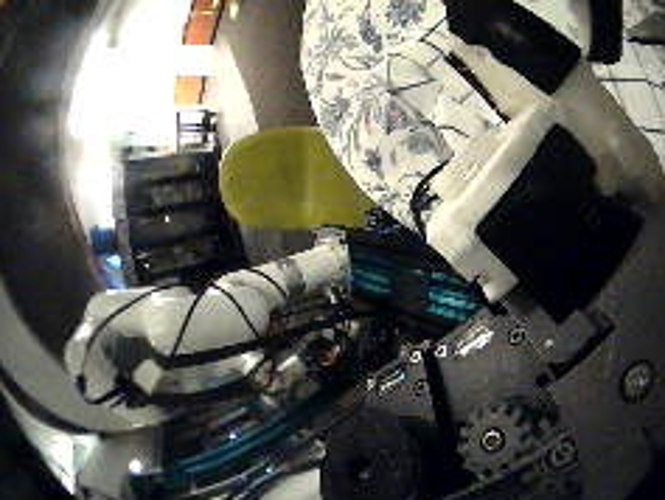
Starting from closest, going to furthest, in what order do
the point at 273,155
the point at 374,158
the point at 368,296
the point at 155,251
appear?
1. the point at 374,158
2. the point at 368,296
3. the point at 273,155
4. the point at 155,251

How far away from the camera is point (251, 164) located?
2.682ft

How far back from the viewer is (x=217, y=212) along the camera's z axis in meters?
3.233

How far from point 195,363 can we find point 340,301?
38.7cm

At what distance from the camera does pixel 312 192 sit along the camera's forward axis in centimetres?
99.7

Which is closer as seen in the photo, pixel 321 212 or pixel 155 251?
pixel 321 212

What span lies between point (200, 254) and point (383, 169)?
3.549 meters

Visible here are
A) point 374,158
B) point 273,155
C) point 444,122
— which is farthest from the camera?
point 273,155

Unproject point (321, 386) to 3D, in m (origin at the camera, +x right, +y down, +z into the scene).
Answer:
(-0.036, 0.382, 0.558)

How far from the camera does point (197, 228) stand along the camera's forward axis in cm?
307.4

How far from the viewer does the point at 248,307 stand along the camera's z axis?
13.20 inches

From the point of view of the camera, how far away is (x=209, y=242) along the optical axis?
3207 mm

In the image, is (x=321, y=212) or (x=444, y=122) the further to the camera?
(x=321, y=212)

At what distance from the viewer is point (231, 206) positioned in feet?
2.798

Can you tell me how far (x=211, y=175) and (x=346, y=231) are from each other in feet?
11.288

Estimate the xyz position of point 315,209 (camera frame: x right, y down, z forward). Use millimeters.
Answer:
(-84, -197, 1038)

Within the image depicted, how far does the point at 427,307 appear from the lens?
1.377 feet

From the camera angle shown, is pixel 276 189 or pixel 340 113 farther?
pixel 276 189

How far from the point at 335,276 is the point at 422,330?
0.241 metres

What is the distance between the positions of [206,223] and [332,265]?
3328mm

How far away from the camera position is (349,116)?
34.2cm

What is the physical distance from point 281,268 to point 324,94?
37.7cm

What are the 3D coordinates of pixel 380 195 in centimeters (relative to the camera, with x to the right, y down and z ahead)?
(7.9, -9.1, 34.5)
